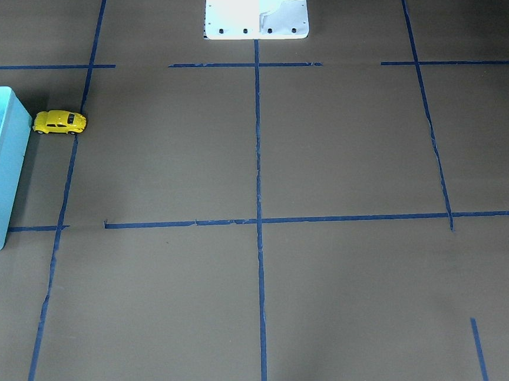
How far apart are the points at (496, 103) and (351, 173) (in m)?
0.414
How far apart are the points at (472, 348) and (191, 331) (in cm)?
51.8
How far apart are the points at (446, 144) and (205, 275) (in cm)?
59.9
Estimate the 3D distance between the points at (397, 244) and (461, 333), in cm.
19.7
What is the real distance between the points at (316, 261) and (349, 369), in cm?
19.9
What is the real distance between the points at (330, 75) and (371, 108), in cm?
13.1
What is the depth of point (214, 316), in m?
0.755
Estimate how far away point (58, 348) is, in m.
0.726
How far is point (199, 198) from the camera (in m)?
0.849
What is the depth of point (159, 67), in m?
0.979
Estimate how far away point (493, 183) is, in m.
0.889
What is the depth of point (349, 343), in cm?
74.6
